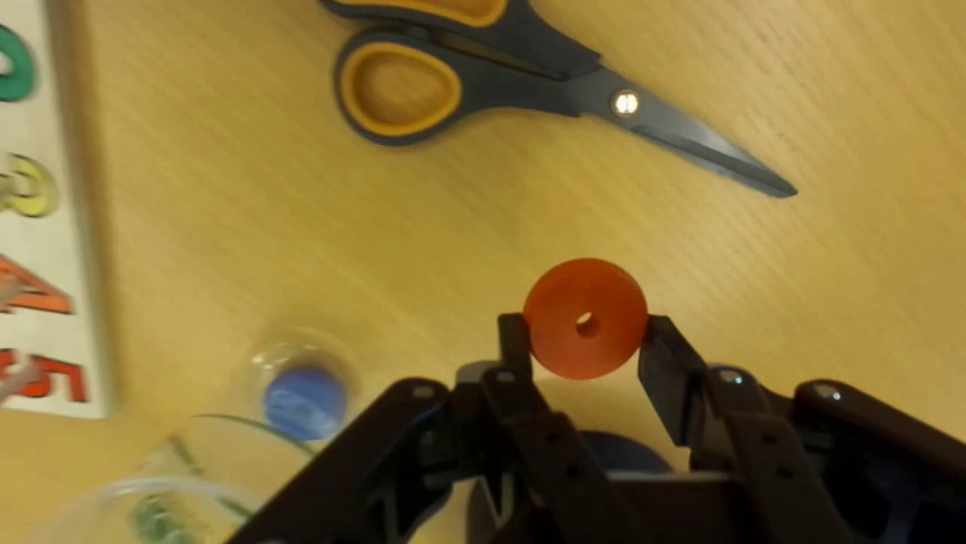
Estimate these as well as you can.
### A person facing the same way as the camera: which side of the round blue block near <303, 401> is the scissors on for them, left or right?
Right

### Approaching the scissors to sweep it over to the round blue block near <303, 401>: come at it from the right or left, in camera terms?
Right

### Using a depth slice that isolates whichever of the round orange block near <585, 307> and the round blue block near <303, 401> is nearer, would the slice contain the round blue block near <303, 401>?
No

